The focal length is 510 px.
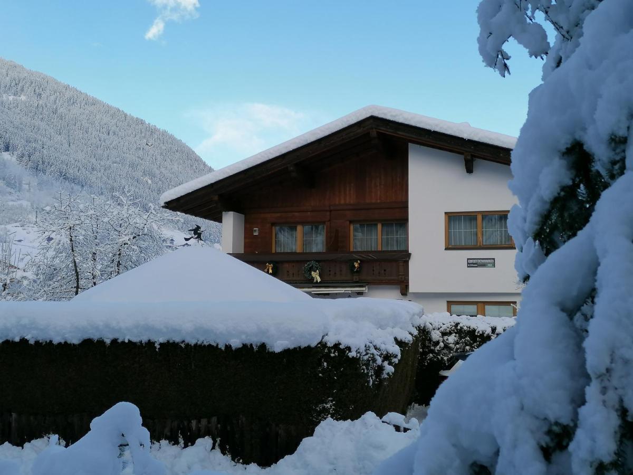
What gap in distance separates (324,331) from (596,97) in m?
4.79

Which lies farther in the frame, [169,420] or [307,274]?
[307,274]

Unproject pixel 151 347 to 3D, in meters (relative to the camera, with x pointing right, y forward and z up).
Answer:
(-1.96, 6.08, -1.30)

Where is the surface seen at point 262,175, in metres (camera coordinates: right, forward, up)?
(-1.71, 16.16, 1.96)

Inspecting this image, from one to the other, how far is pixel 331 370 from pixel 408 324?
9.79 ft

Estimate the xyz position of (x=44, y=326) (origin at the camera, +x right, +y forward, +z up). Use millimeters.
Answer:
(-3375, 6324, -1101)

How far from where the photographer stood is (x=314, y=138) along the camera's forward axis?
50.7ft

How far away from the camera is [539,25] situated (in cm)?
208

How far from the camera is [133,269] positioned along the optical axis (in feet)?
27.3

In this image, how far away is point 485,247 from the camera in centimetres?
1479

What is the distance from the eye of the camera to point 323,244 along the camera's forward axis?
652 inches

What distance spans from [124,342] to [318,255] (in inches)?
400

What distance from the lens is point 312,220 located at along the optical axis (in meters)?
16.7

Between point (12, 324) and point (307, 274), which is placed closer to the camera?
point (12, 324)

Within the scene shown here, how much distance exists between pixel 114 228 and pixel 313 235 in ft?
49.8

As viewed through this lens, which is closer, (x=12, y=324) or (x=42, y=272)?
(x=12, y=324)

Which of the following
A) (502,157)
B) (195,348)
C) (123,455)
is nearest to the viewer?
(123,455)

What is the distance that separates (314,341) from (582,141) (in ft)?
15.3

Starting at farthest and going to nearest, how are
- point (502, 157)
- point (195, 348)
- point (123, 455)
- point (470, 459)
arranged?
point (502, 157) → point (195, 348) → point (123, 455) → point (470, 459)

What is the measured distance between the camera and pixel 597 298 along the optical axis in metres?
1.19

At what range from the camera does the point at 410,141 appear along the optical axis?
15523mm

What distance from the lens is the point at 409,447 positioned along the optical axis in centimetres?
159

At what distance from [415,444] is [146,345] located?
204 inches
